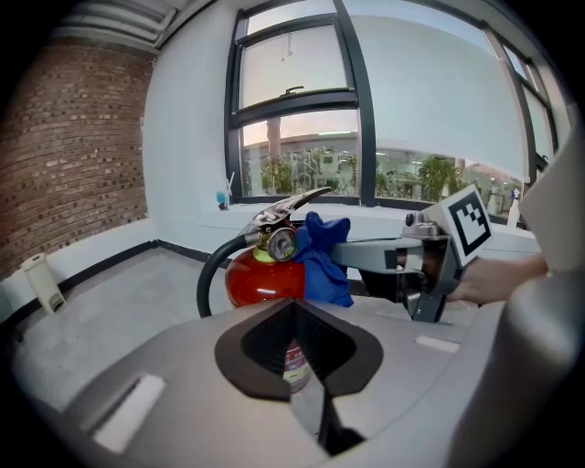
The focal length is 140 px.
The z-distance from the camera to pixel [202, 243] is eighty-eight centimetres.
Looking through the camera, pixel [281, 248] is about fourteen centimetres away.
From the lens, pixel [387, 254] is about twelve centimetres away.
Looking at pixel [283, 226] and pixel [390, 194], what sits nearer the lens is pixel [283, 226].
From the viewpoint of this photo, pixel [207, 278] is twelve centimetres away.
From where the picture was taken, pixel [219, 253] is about thirteen centimetres away.
